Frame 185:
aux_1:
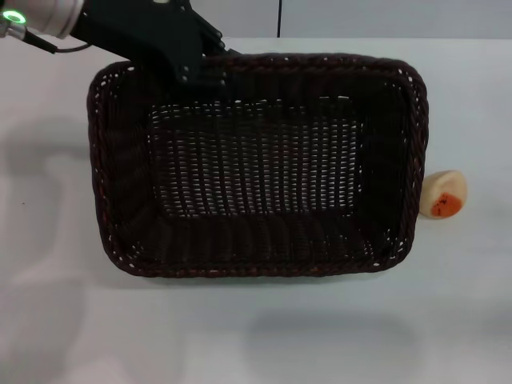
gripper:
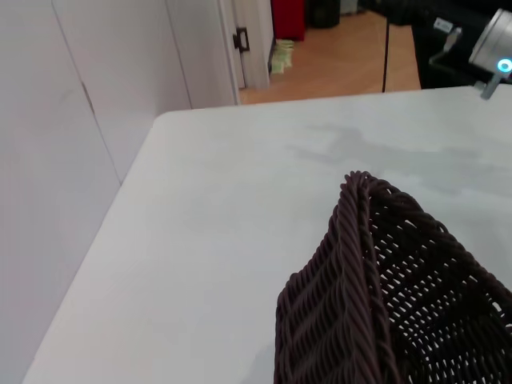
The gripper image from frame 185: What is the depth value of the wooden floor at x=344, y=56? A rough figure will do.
about 2495 mm
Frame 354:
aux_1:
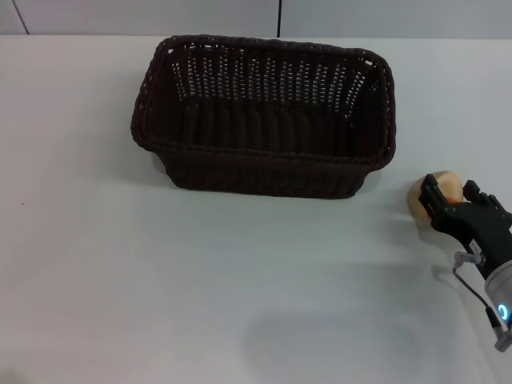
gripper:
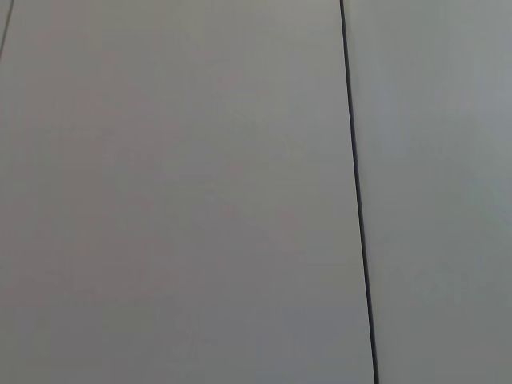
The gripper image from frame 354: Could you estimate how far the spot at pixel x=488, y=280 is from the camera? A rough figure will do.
about 412 mm
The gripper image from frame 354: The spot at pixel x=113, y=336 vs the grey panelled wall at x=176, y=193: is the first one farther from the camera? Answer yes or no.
no
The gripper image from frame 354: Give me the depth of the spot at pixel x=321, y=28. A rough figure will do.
about 522 mm
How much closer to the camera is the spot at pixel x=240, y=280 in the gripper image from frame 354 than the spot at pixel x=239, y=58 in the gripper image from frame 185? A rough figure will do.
1885 mm
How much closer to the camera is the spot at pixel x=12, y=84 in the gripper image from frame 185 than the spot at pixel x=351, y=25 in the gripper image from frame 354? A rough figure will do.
78 mm
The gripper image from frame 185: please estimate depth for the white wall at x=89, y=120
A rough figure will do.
about 583 mm
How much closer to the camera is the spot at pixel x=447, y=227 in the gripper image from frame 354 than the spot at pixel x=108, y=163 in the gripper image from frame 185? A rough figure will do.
197 mm
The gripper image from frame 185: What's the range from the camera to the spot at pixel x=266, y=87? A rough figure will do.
about 2365 mm
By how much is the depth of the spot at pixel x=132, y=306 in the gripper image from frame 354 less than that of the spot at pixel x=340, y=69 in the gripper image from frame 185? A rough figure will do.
2005 mm
